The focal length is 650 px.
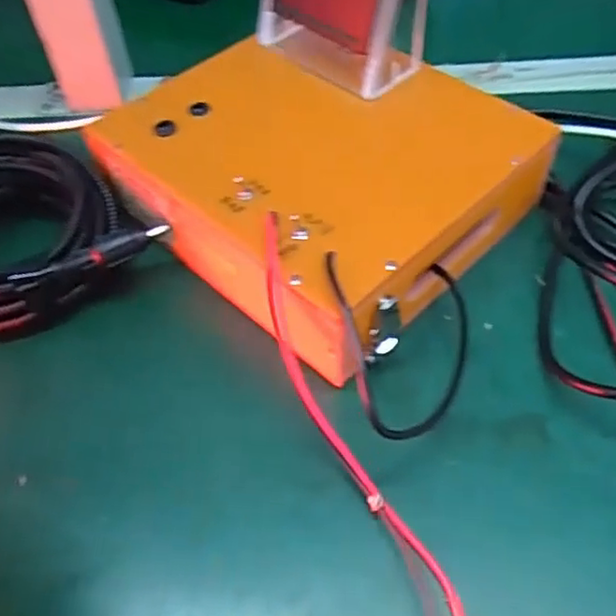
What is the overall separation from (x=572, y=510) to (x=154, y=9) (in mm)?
579

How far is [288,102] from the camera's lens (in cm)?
37.6

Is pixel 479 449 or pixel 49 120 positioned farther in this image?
pixel 49 120

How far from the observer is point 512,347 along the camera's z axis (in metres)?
0.335

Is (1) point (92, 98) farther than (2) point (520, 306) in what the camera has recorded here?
Yes

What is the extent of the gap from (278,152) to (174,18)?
0.378 meters

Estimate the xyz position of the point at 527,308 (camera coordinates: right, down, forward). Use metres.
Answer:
(0.118, 0.000, 0.349)

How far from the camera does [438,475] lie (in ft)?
1.009

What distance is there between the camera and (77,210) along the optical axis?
1.197 feet

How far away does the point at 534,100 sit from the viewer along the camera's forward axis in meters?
0.459

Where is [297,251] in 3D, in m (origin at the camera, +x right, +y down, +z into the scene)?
(-0.005, -0.026, 0.303)

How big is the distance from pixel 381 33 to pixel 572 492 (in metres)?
0.252

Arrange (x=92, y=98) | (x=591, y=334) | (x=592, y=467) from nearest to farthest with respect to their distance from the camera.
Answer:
(x=592, y=467)
(x=591, y=334)
(x=92, y=98)

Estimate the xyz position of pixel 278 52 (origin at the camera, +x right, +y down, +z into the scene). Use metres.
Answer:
(-0.018, -0.158, 0.402)

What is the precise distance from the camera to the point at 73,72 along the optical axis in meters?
0.450

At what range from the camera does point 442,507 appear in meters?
0.304

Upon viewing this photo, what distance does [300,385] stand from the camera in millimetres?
288

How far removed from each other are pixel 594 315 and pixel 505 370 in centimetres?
6.2

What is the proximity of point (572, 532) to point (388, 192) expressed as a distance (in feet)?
0.601

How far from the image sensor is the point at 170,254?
0.376 m

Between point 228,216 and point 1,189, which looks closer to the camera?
point 228,216

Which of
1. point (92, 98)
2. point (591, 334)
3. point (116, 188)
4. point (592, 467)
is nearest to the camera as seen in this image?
point (592, 467)
